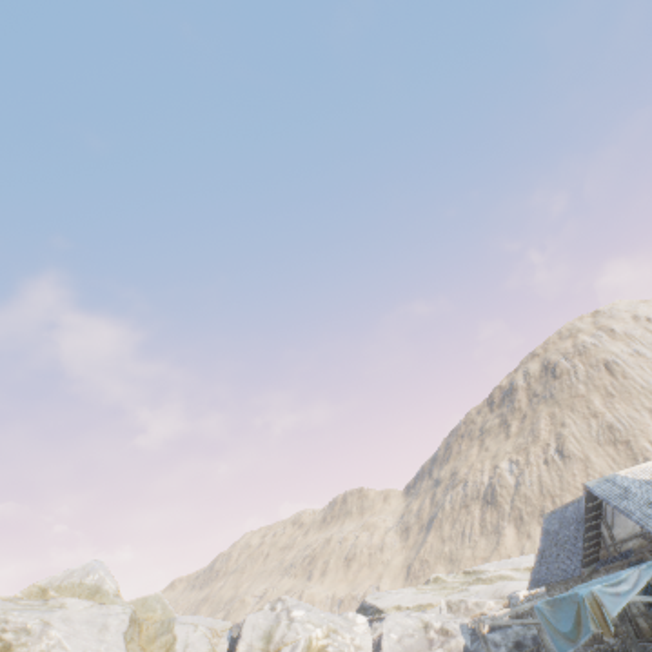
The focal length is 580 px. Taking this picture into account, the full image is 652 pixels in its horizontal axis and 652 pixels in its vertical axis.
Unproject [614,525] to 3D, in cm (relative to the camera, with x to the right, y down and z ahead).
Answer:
(1080, 745, 1936)

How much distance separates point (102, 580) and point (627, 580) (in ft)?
84.8

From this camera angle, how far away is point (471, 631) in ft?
94.2

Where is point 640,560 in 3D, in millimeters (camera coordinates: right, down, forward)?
(11094, 8246, 17958)

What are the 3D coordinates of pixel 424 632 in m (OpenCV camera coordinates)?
(5.30, 16.74, 28.83)

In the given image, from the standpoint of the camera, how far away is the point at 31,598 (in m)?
29.3

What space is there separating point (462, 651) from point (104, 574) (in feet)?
62.4

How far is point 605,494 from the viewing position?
62.1ft

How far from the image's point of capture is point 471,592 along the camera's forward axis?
37604 millimetres

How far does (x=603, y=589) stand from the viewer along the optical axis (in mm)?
15876

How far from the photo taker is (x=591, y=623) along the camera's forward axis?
15320 mm

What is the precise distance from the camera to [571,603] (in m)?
16.7

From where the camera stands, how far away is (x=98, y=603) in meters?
28.6

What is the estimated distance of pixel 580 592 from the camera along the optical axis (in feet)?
52.8

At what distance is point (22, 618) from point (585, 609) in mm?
24019

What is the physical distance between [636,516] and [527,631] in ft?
41.0
